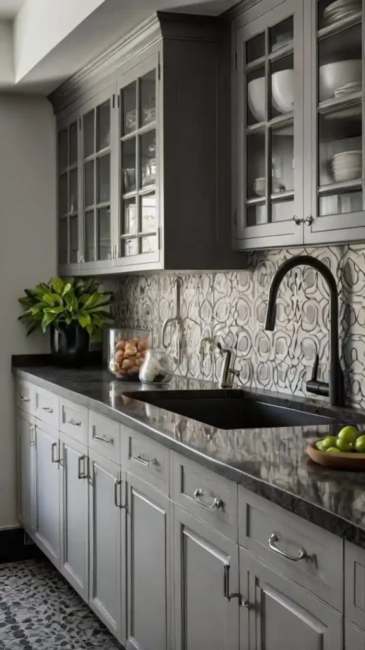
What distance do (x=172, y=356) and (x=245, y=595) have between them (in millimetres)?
2074

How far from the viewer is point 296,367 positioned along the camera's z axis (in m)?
2.85

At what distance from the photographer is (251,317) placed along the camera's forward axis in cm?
316

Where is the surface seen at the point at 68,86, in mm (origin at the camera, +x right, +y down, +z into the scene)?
(-588, -1229, 4098)

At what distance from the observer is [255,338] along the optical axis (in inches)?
123

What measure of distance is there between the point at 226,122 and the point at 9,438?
2.21 m

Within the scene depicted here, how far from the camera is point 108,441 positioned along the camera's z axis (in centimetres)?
286

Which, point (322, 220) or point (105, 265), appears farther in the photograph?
point (105, 265)

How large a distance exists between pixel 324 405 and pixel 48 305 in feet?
6.79

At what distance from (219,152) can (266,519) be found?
5.64 ft

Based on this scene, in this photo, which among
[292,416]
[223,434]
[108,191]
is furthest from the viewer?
[108,191]

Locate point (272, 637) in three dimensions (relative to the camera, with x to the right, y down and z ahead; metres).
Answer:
(0.19, 0.65, 1.66)

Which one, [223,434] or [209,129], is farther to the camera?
[209,129]

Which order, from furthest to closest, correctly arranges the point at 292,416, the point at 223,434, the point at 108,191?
1. the point at 108,191
2. the point at 292,416
3. the point at 223,434

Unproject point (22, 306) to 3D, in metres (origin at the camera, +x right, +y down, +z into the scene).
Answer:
(-0.88, -0.10, 4.39)

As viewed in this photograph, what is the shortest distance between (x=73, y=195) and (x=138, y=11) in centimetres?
143

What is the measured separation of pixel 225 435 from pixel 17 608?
1773mm

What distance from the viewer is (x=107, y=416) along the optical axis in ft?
9.29

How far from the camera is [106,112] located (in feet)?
12.1

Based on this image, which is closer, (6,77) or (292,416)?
(292,416)

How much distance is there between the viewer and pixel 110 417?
2.79 meters

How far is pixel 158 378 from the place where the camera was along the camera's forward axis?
3.36 meters

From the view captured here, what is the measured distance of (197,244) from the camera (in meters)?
3.05
